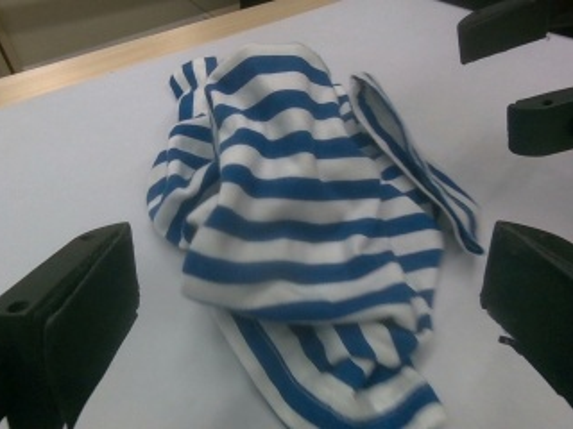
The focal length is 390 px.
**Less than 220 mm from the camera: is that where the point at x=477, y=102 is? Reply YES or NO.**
NO.

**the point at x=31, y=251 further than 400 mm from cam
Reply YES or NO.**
NO.

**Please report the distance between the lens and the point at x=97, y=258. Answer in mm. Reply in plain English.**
The camera is separated from the point at x=97, y=258 by 73 mm.

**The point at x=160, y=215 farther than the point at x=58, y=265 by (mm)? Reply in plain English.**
Compared with the point at x=58, y=265, the point at x=160, y=215 is farther from the lens by 124 mm.

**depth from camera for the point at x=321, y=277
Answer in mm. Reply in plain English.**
Looking through the camera, the point at x=321, y=277 is about 159 mm away.

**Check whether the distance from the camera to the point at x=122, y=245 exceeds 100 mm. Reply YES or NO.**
NO.

